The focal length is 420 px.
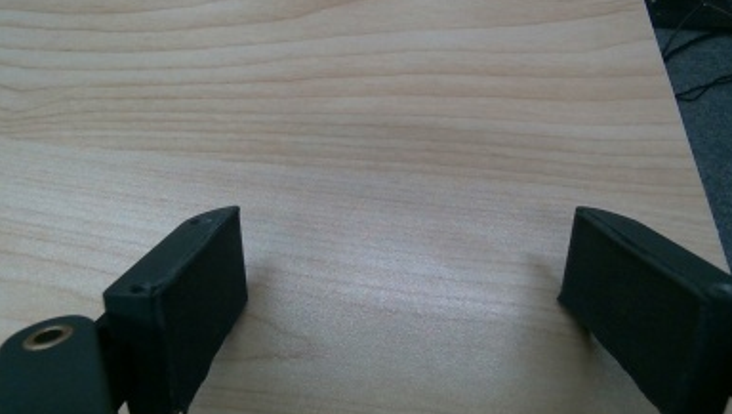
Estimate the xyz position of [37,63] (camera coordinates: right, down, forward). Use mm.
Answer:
(-113, -49, 142)

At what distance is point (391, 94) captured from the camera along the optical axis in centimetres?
13.4

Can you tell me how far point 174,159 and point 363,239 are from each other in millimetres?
62

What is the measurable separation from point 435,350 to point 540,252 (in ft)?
0.125

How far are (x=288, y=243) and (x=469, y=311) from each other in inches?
1.94

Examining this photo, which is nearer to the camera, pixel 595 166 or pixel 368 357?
pixel 368 357

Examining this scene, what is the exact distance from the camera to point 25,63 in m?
0.142

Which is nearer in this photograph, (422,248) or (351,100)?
(422,248)

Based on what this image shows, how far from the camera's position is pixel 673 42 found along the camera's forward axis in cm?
115.0

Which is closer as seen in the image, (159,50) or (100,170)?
(100,170)

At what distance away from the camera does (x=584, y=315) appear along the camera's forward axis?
92 millimetres

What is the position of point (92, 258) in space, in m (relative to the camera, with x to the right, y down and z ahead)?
(-0.071, 0.013, 0.108)

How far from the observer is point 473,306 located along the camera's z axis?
10.1 cm

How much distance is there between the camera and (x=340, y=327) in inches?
3.91

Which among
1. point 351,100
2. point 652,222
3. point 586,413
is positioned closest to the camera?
point 586,413

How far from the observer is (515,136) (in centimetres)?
12.6

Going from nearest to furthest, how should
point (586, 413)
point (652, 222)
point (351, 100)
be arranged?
1. point (586, 413)
2. point (652, 222)
3. point (351, 100)

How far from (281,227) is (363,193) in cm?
2.4

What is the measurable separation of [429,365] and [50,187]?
115mm

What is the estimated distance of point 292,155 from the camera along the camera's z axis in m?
0.123

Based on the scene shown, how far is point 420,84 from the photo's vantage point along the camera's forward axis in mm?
136

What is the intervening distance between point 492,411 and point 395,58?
110 mm

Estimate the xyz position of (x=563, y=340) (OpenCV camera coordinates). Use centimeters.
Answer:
(4.7, 3.2, 9.7)
